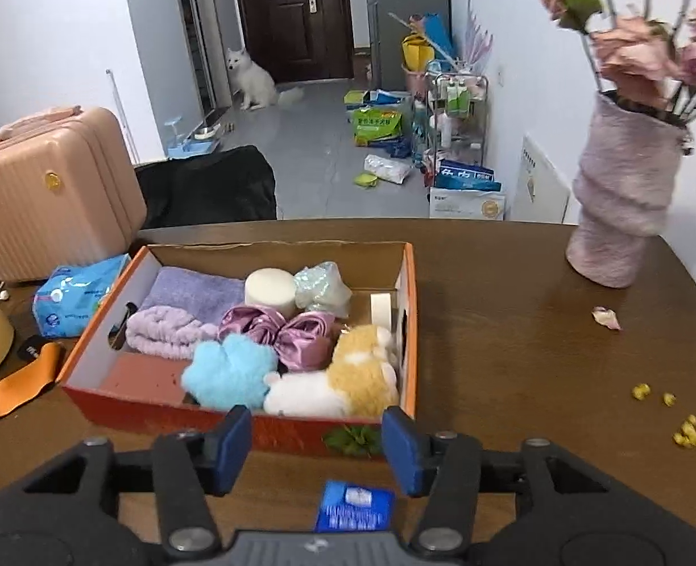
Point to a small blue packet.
353,504
